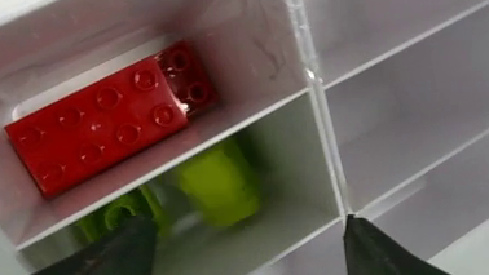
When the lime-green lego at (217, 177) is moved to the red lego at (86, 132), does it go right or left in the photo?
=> left
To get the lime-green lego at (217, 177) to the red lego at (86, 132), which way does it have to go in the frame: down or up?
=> up
